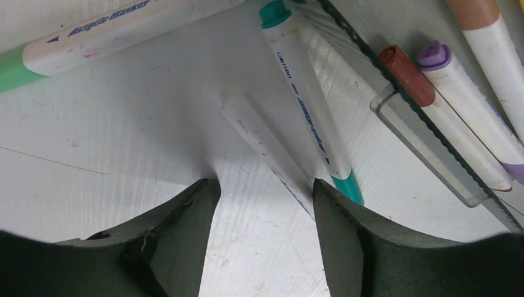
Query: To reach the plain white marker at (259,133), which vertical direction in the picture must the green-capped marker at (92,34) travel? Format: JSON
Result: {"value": "down"}
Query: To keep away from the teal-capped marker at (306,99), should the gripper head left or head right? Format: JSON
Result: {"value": "left"}
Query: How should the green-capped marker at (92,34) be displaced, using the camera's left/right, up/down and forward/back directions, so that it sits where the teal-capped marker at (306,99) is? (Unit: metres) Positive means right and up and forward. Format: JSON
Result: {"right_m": 0.081, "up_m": -0.019, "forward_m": 0.025}
